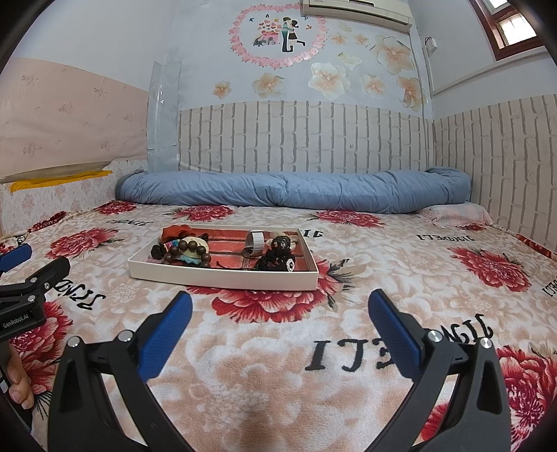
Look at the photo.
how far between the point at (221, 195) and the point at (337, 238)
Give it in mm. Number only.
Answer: 603
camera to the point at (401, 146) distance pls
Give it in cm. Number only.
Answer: 121.5
